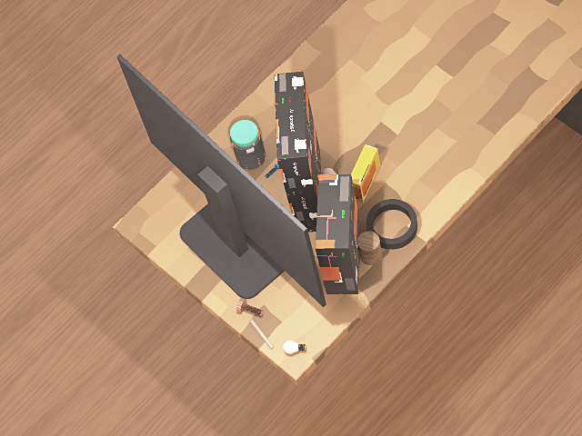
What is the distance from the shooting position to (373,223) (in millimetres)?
3124

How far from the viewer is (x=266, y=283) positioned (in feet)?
10.12

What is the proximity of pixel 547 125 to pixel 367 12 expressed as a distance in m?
0.78

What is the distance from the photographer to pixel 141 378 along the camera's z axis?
12.353 feet

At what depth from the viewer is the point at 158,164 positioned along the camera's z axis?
403.1 cm

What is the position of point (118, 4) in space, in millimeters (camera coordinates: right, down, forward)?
(-465, -578, 4279)

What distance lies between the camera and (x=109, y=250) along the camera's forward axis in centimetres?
393.5

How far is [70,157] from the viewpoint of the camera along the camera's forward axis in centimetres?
407.3

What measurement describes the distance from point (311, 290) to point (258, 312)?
0.506 ft

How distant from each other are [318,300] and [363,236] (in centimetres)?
17.6

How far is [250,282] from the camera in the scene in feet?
10.14

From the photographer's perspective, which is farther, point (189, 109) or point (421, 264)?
point (189, 109)

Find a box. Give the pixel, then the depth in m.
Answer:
(365, 172), 3.101 m

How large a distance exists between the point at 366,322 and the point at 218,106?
2.384 ft

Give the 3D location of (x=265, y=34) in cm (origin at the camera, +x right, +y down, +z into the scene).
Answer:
(-6.8, -48.5, 417.6)

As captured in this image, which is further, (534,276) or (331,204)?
(534,276)

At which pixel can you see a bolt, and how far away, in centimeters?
(246, 307), 305.6 centimeters

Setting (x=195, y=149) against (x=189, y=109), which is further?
(x=189, y=109)

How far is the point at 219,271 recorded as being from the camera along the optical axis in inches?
122.43
